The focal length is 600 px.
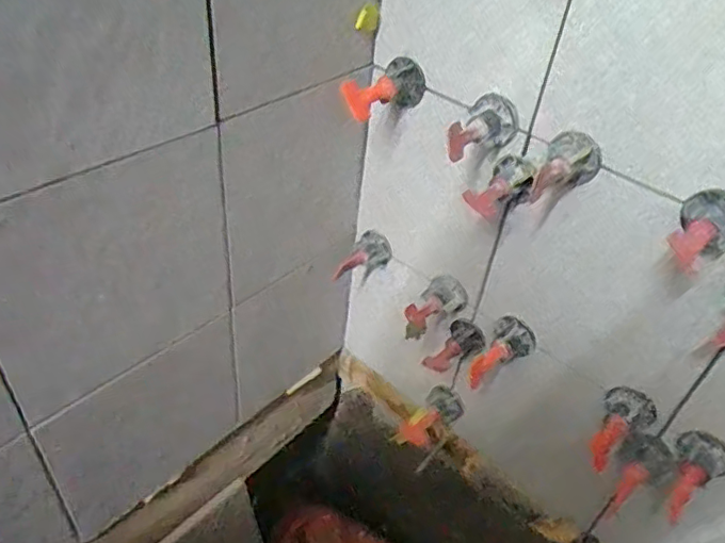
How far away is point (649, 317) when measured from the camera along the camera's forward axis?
14.51 inches

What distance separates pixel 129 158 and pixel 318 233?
18.7 cm

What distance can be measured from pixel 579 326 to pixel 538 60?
0.179 m

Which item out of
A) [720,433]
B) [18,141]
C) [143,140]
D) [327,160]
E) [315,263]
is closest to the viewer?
[18,141]

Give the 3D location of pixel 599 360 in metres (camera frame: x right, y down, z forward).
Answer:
(0.162, 0.061, 0.409)

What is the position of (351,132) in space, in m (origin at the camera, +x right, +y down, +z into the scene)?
(-0.008, -0.101, 0.436)

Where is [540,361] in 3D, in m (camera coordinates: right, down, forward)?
(0.132, 0.067, 0.446)

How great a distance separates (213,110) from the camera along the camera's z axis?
33.0 cm

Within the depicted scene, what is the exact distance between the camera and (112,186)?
31.1cm

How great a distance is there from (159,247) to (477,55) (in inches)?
8.90

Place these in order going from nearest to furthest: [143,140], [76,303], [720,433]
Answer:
1. [143,140]
2. [76,303]
3. [720,433]

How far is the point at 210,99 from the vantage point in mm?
322

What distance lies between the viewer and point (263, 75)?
1.133 ft

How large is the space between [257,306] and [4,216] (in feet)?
0.698

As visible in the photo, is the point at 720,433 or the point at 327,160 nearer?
the point at 720,433

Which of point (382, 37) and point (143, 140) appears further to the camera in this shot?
point (382, 37)

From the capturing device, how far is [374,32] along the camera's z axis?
0.404 metres

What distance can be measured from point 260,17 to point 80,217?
0.142 meters

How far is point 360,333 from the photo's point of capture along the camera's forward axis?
59.7 cm

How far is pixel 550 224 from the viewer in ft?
1.266

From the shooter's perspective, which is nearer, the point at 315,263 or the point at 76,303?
the point at 76,303

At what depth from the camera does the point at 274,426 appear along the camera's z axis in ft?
1.948

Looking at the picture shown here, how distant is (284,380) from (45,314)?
0.270 meters
